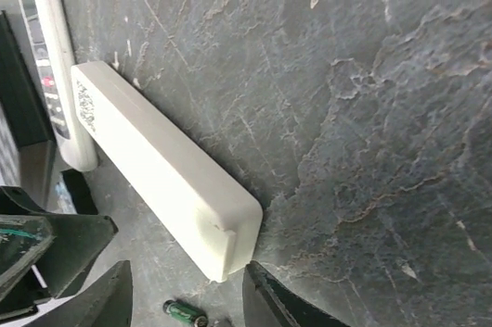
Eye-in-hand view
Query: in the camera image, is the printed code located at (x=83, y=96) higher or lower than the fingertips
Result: higher
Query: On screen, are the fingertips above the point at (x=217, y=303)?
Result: yes
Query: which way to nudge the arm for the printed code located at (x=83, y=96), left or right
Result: left
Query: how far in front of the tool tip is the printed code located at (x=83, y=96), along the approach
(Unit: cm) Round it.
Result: 11
